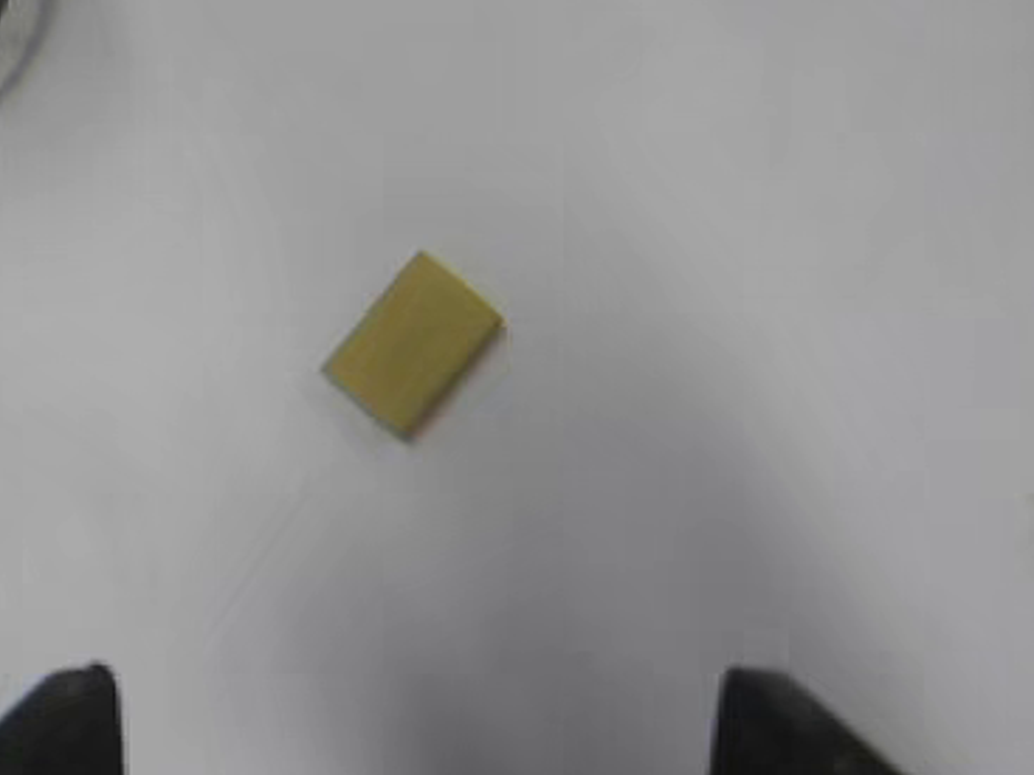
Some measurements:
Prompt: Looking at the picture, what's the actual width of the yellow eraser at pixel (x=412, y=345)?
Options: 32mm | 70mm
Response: 32mm

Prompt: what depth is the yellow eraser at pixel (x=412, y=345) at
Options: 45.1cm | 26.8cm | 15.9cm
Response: 26.8cm

